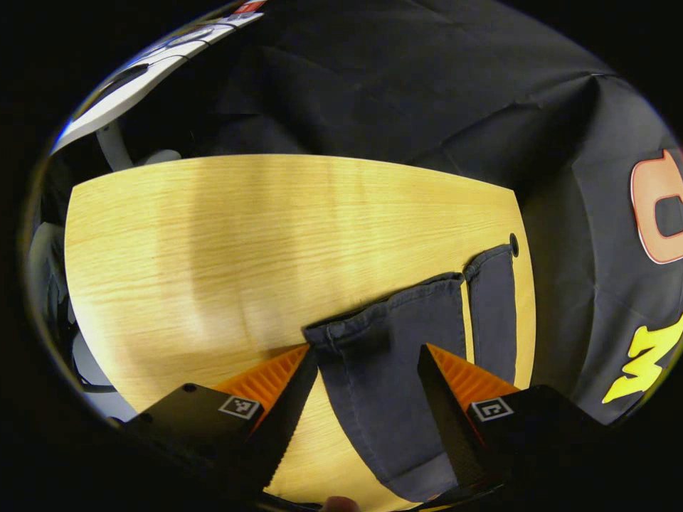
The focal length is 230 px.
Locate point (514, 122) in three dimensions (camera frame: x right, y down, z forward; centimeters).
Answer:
(46.5, -44.3, 39.2)

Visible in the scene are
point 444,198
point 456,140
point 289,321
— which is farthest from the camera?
point 456,140

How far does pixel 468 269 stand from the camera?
0.253 m

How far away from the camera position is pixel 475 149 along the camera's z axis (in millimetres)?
542

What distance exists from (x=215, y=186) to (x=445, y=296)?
242mm

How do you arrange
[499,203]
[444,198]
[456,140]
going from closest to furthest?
[444,198], [499,203], [456,140]

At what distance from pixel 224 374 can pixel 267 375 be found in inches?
1.79

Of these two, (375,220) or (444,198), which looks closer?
(375,220)

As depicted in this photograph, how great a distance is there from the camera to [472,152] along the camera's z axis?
0.555 m

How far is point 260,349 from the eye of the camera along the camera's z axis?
131 mm

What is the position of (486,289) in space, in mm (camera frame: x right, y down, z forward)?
(204, 55, 272)

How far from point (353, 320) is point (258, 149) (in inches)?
32.23

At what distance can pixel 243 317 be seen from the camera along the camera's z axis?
0.428 feet

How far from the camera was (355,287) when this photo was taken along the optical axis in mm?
175

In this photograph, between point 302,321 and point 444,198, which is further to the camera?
point 444,198

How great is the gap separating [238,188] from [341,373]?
0.550 feet

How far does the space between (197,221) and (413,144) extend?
2.300 feet

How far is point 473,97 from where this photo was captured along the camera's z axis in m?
0.395

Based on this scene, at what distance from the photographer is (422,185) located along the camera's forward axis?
23.9 centimetres

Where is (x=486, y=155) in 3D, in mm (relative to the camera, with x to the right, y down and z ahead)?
(427, -357, 525)

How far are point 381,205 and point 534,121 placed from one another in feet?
2.041

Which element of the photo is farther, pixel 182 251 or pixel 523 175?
pixel 523 175

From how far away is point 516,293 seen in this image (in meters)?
0.364
